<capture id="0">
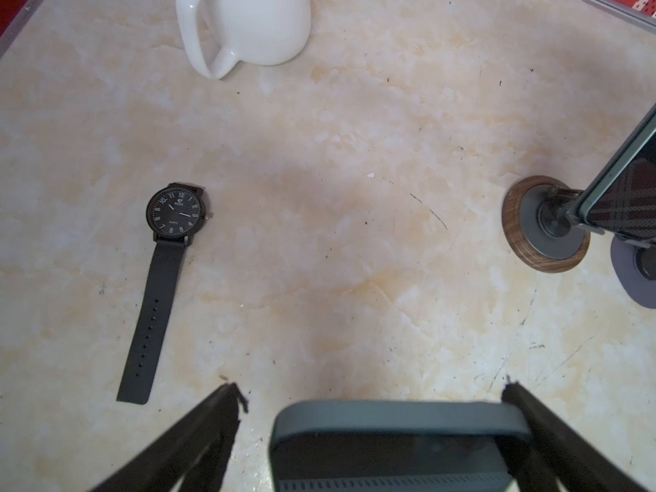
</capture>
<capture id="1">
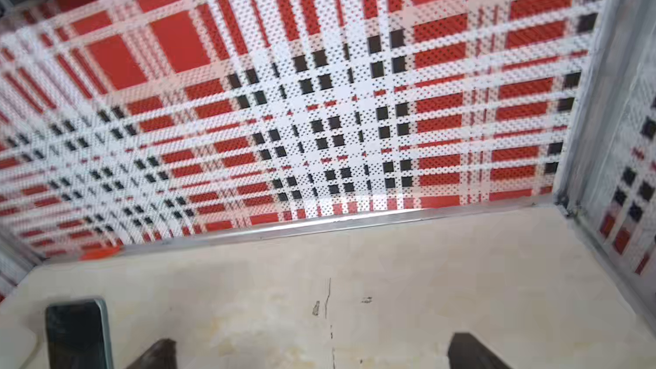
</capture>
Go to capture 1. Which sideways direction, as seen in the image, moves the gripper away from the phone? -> right
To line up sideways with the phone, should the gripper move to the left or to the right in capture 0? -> right
